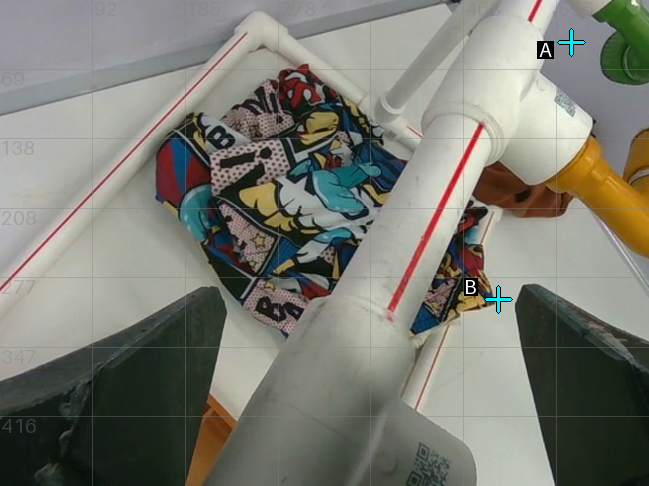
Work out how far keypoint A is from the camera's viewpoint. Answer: 757 mm
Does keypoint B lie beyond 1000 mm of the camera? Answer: no
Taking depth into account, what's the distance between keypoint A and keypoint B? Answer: 436 mm
